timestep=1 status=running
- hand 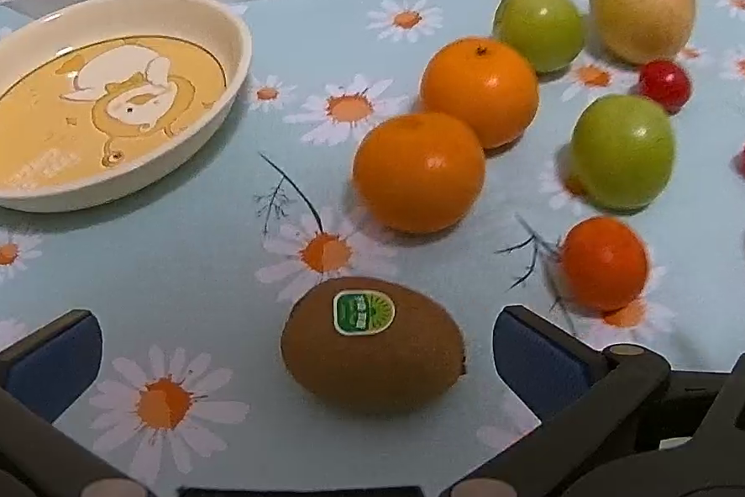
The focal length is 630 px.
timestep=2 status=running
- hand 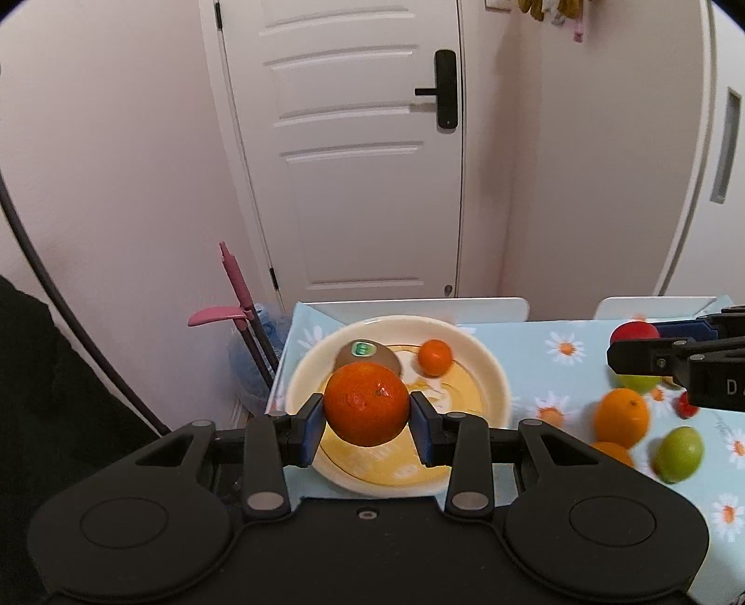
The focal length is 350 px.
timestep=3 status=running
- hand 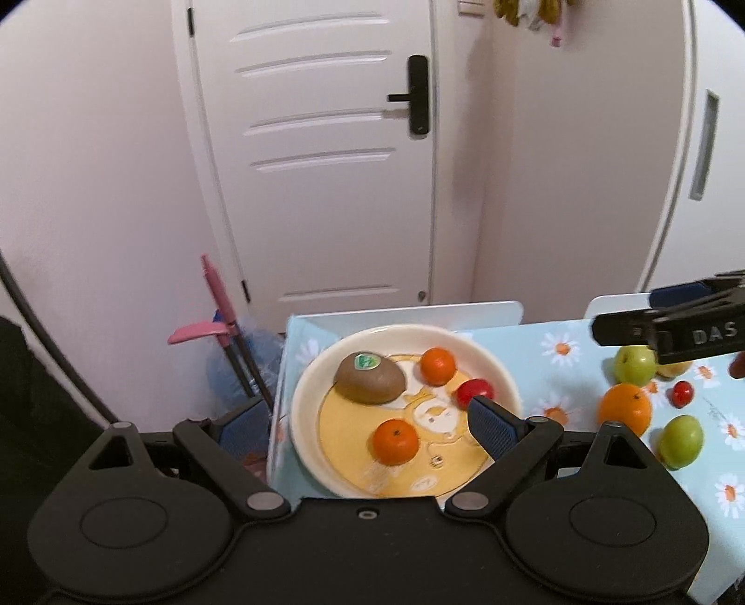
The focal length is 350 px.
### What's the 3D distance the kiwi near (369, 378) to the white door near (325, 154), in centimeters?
98 centimeters

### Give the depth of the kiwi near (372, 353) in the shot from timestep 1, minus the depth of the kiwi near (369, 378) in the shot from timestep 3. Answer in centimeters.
-11 centimeters

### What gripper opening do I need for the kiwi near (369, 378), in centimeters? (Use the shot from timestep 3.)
7 centimeters

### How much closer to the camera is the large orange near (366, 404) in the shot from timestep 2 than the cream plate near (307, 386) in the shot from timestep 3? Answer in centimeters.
18 centimeters

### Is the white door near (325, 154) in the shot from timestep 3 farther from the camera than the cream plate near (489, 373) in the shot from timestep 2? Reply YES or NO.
YES

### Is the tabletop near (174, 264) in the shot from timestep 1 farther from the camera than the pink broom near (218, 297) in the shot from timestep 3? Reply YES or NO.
NO

